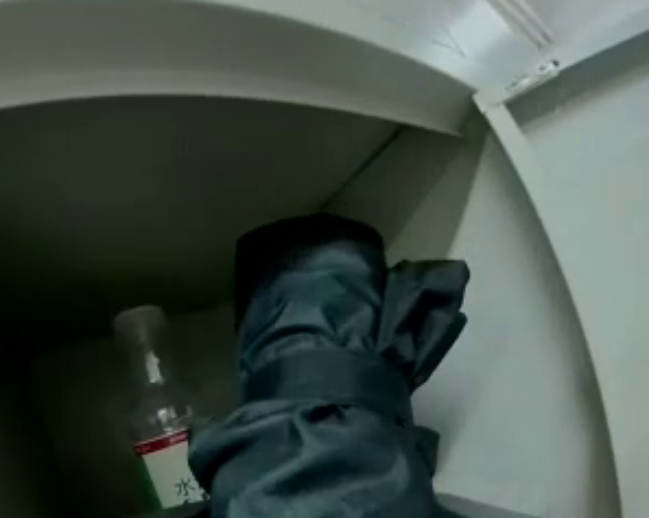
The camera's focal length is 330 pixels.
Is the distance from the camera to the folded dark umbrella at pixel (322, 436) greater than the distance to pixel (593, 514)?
no

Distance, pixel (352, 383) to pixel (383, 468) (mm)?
My estimate is 27 mm.

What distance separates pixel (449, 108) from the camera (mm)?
It's about 146 mm away.

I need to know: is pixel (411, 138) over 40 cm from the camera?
no

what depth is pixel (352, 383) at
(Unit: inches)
It's roughly 3.7 in from the lens.

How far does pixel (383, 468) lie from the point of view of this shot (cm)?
Maybe 7.9 cm.

